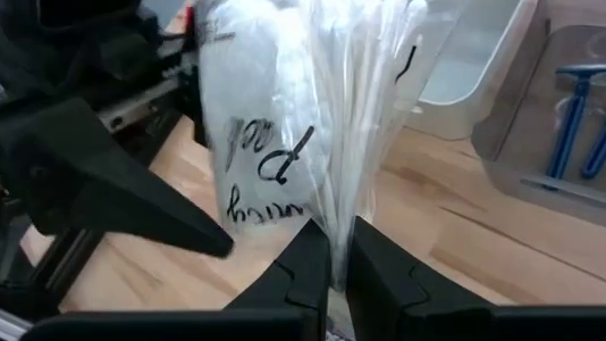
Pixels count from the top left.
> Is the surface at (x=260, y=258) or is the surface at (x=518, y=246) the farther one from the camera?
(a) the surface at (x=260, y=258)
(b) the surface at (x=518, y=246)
a
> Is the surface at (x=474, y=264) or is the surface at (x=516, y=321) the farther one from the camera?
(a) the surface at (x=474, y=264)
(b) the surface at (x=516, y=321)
a
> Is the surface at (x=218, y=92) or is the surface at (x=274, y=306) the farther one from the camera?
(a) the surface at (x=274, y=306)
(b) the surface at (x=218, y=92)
b
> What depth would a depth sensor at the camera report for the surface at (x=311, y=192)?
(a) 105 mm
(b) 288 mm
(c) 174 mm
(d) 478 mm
a
